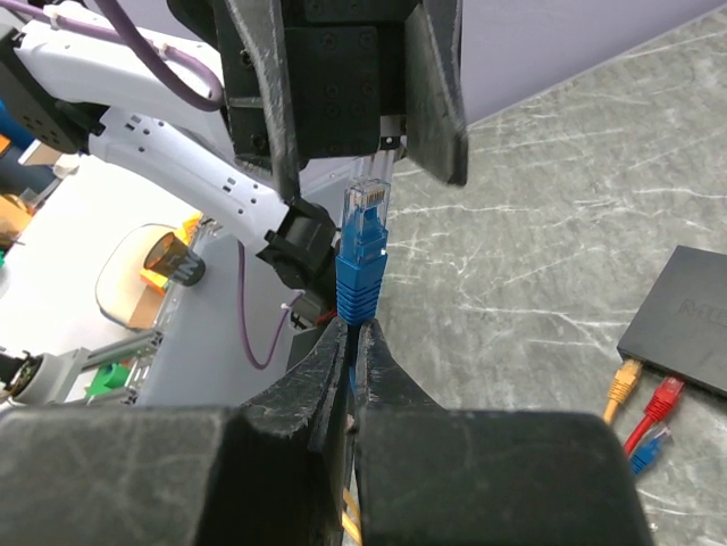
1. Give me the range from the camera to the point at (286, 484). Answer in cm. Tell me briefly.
The point at (286, 484) lies at roughly 5.2cm from the camera.
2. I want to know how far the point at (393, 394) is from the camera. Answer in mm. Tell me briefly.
The point at (393, 394) is at a depth of 83mm.
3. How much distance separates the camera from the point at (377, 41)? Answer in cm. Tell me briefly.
The distance from the camera to the point at (377, 41) is 16.8cm.
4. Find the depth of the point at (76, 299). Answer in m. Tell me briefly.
From the lens, the point at (76, 299) is about 1.535m away.
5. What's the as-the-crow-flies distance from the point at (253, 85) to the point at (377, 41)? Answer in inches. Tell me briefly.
The point at (253, 85) and the point at (377, 41) sit about 2.0in from each other.
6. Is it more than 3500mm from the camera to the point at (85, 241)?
No.
